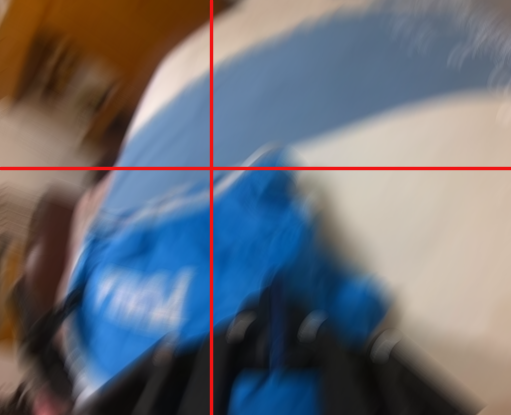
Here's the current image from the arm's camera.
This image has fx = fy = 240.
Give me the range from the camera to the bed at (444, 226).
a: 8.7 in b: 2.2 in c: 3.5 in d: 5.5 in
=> d
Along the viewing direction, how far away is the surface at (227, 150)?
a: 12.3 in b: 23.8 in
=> a
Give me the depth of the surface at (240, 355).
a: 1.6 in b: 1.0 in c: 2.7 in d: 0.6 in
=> c
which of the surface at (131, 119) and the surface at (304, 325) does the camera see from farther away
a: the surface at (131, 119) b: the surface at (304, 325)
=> a
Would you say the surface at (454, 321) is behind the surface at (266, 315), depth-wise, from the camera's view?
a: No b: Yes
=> b
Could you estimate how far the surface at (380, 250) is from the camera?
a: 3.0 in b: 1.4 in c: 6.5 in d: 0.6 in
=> c
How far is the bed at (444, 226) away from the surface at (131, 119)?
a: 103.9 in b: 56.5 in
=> a
